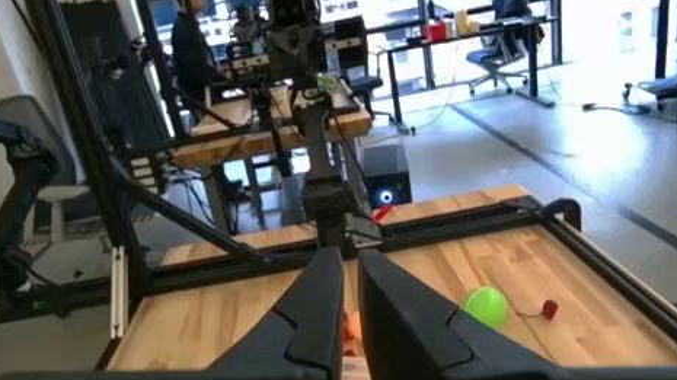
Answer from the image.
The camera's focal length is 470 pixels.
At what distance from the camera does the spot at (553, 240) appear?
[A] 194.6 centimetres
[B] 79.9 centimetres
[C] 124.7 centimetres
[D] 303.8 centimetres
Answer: [B] 79.9 centimetres
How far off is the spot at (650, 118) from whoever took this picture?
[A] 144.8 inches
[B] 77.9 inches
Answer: [A] 144.8 inches
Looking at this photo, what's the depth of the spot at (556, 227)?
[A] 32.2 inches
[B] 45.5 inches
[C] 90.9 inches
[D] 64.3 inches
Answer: [A] 32.2 inches
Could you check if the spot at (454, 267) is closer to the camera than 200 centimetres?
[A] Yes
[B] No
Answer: [A] Yes
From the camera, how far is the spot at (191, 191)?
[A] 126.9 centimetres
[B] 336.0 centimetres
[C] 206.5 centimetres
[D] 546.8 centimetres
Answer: [C] 206.5 centimetres
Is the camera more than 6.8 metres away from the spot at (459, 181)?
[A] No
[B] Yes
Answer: [A] No
